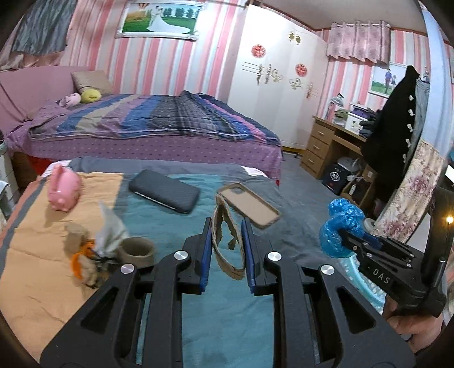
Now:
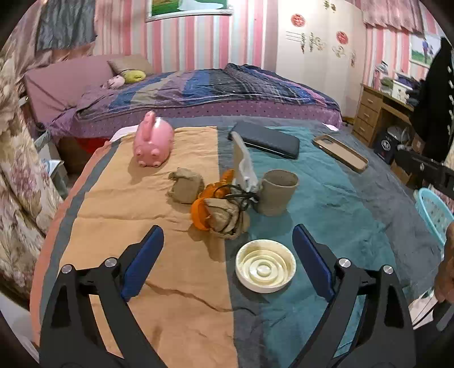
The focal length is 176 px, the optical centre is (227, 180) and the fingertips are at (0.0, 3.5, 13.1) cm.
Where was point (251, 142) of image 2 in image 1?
[146, 195]
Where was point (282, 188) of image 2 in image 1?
[133, 256]
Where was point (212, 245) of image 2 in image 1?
[86, 292]
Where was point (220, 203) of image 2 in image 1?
[85, 262]
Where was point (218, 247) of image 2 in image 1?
[89, 295]
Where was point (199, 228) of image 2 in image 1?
[77, 276]
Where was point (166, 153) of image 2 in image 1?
[71, 202]
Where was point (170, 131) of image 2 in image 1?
[75, 181]
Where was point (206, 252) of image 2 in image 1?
[81, 297]
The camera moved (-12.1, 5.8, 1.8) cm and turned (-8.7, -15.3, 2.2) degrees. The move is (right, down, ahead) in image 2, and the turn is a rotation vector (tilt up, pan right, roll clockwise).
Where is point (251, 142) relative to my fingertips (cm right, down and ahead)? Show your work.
Same point in image 1: (146, 195)
Lens distortion: too large to triangulate
Estimated depth ≈ 35.1 cm
Right of the camera ≈ 5.0 cm
Down from the camera ≈ -7.7 cm
Offset = (right, down, depth) - fingertips = (5.0, -7.7, 35.1) - (0.0, 3.5, 13.1) = (5.0, -11.2, 22.0) cm
Would the fingertips close on that exact spot? no
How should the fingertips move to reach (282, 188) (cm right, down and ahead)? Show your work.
Same point in image 1: (133, 256)
Lens distortion: too large to triangulate
Estimated depth ≈ 19.0 cm
Right of the camera ≈ 6.2 cm
Down from the camera ≈ 0.9 cm
Offset = (right, down, depth) - fingertips = (6.2, 0.9, 19.0) - (0.0, 3.5, 13.1) = (6.2, -2.6, 5.9) cm
Would the fingertips close on that exact spot? no
